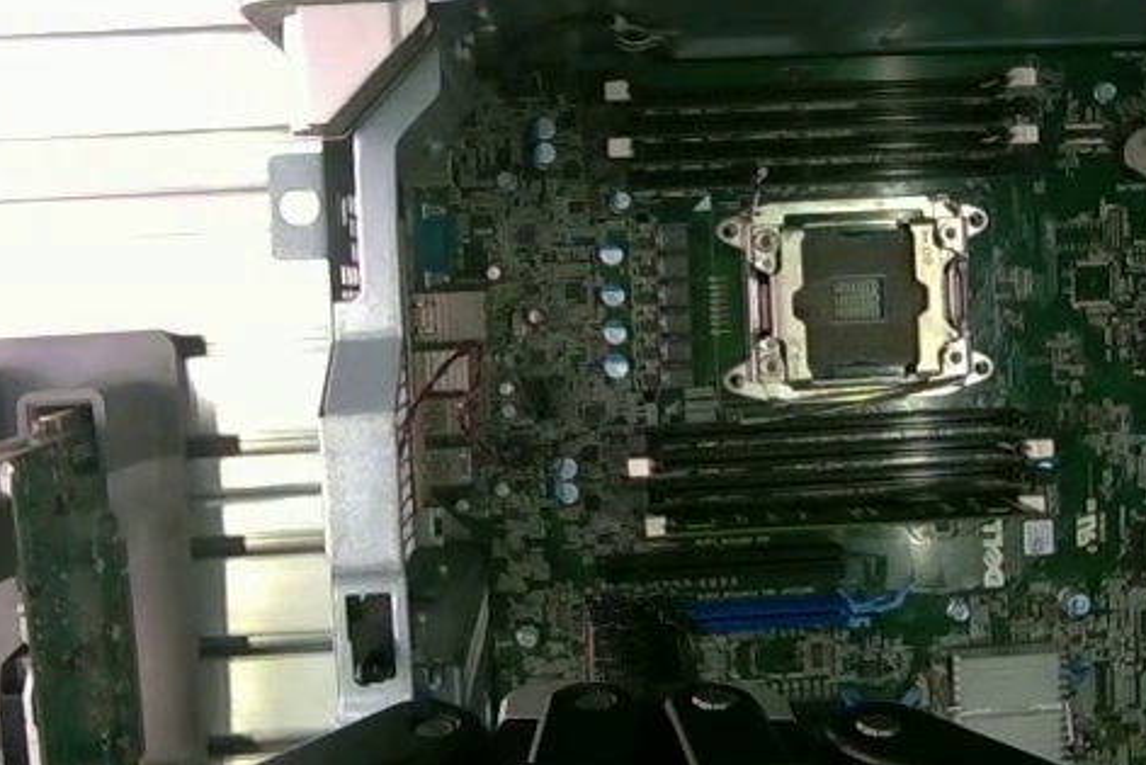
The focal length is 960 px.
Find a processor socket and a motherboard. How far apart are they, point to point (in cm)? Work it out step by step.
Processor socket: at (855, 280), depth ≈ 35.8 cm
Motherboard: at (814, 358), depth ≈ 35.7 cm
Gap in the image plane ≈ 3.3 cm
Depth gap = 35.8 - 35.7 = 0.1 cm
Total distance = √(gap in the image plane² + depth gap²) = √(3.3² + 0.1²) = 3.3 cm
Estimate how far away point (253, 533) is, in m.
0.376
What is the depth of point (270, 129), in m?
0.371
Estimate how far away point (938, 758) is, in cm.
9.2
